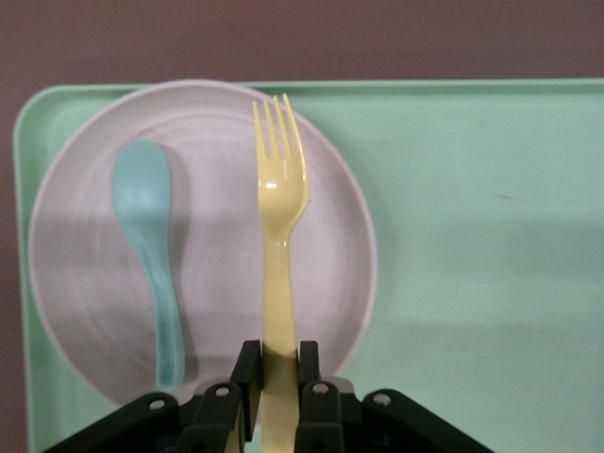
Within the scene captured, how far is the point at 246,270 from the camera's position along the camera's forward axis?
221 mm

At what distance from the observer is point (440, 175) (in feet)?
0.68

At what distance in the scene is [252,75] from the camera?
214 millimetres

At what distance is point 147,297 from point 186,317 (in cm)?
2.7

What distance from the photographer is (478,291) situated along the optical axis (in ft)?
0.70

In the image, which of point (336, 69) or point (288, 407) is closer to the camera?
point (288, 407)

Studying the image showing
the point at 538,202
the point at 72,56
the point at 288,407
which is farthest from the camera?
the point at 72,56

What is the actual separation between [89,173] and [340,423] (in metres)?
0.20

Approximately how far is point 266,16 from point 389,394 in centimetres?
20.6

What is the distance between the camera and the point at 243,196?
0.22m

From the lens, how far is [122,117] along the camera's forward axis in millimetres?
202

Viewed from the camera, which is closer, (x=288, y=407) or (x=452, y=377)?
(x=288, y=407)

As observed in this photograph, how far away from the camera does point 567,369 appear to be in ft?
0.70

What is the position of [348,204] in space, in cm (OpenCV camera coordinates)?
(2.5, -1.3, 20.4)

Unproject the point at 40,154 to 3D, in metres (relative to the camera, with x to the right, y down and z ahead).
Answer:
(-0.169, -0.047, 0.231)

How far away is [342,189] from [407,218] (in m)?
0.04

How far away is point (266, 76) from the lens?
214mm

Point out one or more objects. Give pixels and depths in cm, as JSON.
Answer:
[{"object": "fork", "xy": [277, 236], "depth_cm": 15.8}]
